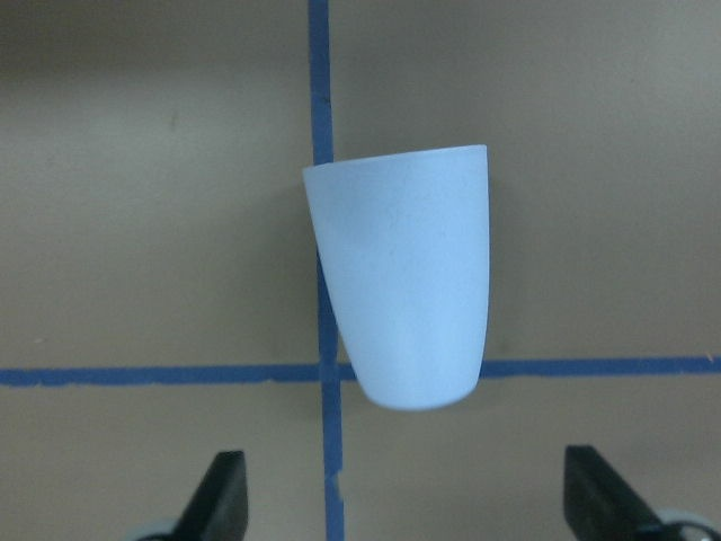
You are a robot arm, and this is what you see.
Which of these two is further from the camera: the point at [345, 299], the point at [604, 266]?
The point at [604, 266].
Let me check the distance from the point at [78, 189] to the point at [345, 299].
151 mm.
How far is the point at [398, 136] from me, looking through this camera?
261 mm.
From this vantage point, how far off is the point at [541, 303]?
271 mm.
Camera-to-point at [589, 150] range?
263 mm.
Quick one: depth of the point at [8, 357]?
268 mm.
